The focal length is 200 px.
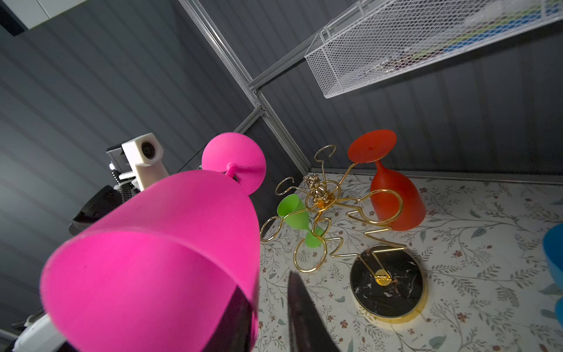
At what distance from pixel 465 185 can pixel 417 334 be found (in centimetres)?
35.0

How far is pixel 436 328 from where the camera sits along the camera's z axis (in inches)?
13.98

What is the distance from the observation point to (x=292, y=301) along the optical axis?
7.6 centimetres

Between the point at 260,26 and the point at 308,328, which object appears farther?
the point at 260,26

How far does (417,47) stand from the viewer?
1.079ft

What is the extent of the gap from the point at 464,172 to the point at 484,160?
5.8 cm

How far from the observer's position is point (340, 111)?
65.9cm

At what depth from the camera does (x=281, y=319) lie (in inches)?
21.74

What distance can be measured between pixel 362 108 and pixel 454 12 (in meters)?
0.320

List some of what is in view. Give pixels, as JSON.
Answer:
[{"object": "red glass", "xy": [396, 201]}, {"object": "gold wine glass rack", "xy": [385, 280]}]

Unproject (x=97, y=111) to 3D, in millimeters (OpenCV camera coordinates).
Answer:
(-526, -172, 599)

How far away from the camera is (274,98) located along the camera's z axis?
0.825m

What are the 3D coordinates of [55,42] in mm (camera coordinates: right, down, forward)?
(-597, -336, 546)

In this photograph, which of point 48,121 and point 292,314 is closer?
point 292,314

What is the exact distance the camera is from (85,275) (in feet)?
0.292

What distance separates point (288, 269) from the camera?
2.152ft

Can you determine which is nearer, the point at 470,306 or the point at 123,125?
the point at 470,306

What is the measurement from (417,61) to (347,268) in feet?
1.527
